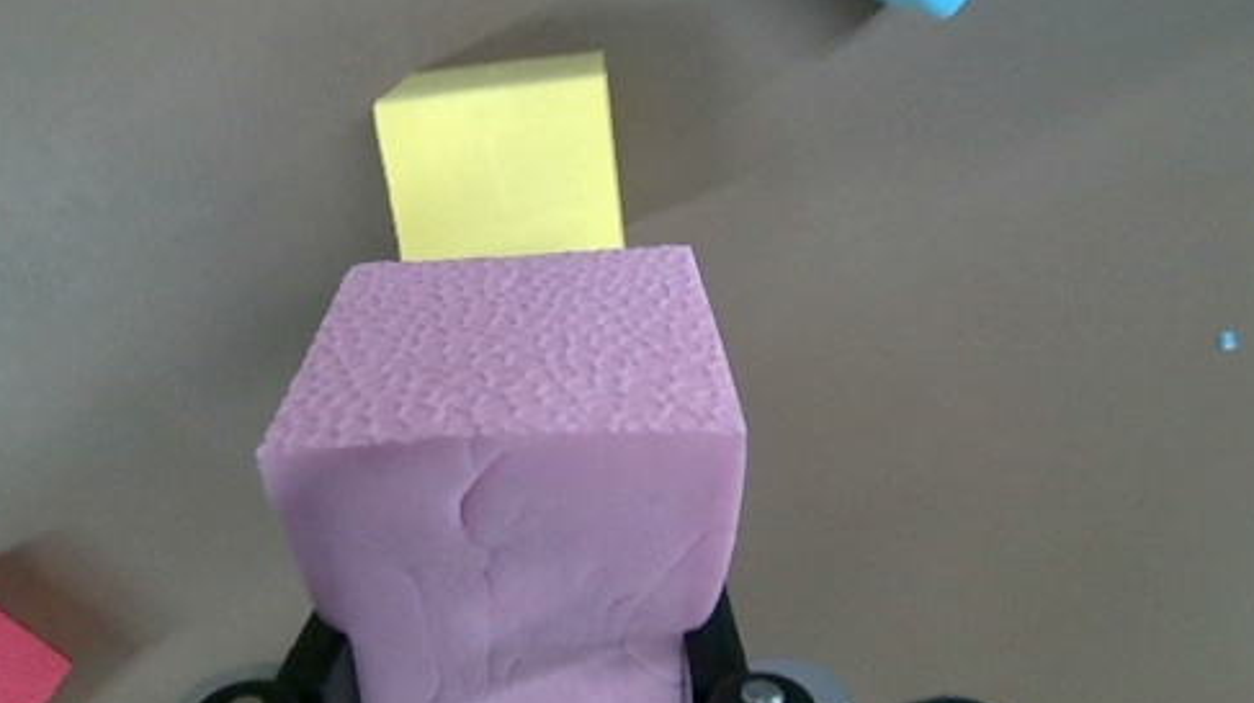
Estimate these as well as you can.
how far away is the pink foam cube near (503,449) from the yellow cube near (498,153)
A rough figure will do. 154mm.
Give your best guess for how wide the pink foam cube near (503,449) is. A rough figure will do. 59mm.
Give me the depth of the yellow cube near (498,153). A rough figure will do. 268mm.
